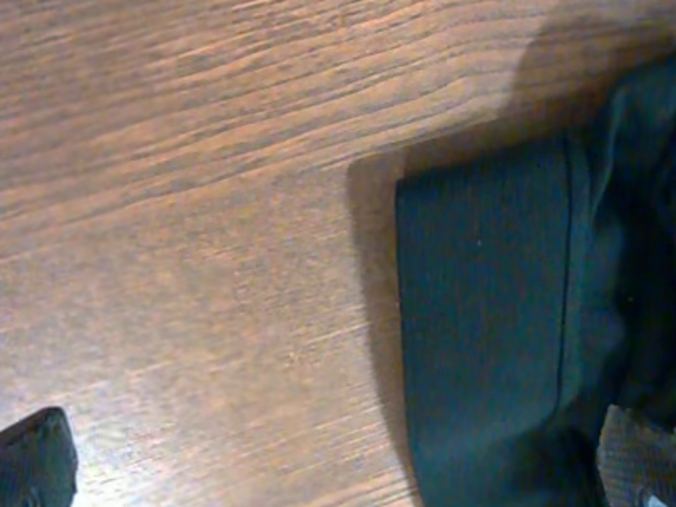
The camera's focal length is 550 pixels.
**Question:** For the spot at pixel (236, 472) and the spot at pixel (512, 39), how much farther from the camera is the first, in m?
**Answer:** Approximately 0.028m.

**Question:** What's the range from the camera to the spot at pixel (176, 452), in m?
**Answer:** Approximately 0.210m.

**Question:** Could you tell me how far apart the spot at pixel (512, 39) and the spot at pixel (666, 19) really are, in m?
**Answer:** Approximately 0.059m.

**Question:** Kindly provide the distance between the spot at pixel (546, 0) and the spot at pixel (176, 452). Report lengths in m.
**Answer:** Approximately 0.213m.

